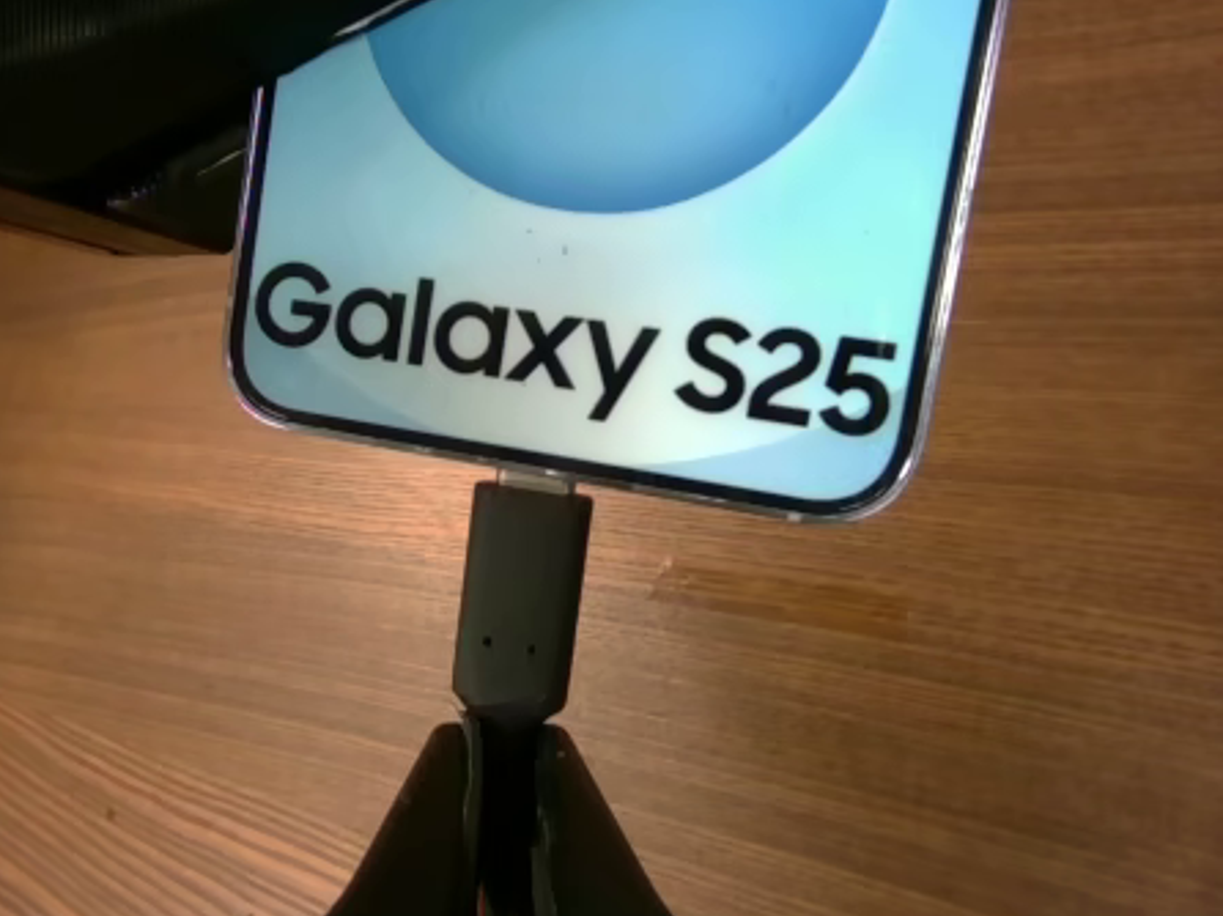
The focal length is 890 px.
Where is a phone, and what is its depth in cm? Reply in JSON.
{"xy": [607, 207], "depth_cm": 8.7}
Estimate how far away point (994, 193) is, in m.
0.327
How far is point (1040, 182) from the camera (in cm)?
32.0
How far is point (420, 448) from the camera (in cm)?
9.1
